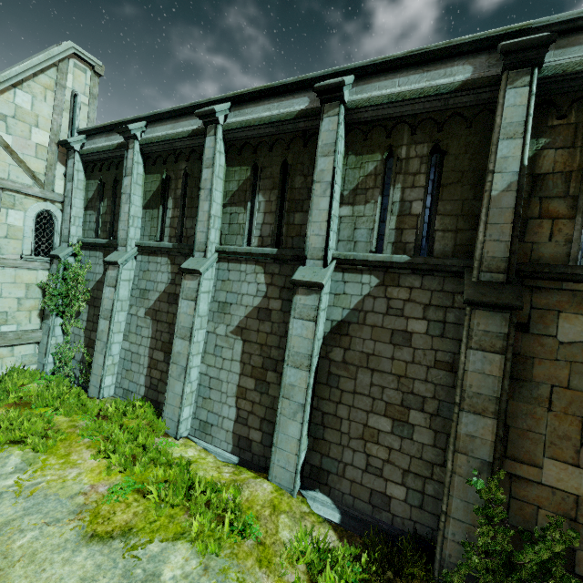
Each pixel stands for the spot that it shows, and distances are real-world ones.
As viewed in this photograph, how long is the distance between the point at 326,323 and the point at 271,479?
3881mm

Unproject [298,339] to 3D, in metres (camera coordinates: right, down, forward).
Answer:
(0.16, 1.13, 6.87)

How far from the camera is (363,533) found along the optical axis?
604 centimetres

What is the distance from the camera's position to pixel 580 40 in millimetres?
5215

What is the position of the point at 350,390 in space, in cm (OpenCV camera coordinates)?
(136, 229, 675)

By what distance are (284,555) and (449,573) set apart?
281 centimetres

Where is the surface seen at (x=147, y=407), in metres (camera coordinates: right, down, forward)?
(-4.55, 3.66, 9.19)

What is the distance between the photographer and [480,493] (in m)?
4.83

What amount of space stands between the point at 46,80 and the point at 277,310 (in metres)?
13.0

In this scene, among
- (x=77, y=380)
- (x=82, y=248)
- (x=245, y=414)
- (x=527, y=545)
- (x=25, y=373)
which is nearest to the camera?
(x=527, y=545)

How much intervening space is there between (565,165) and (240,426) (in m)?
9.14

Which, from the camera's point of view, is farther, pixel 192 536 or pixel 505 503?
pixel 505 503

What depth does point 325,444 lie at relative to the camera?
22.5ft

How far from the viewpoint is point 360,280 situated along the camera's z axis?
6.92 m

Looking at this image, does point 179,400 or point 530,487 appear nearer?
point 530,487

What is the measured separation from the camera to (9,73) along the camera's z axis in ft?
33.3

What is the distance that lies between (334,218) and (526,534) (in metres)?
6.85

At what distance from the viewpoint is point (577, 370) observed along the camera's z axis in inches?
202

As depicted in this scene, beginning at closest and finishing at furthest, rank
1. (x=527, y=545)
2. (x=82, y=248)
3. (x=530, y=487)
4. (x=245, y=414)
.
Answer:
1. (x=527, y=545)
2. (x=530, y=487)
3. (x=245, y=414)
4. (x=82, y=248)

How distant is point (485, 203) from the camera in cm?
553

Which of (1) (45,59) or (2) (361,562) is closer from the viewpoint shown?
(2) (361,562)

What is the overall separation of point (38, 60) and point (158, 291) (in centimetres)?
988

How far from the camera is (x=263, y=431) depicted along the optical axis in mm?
7602
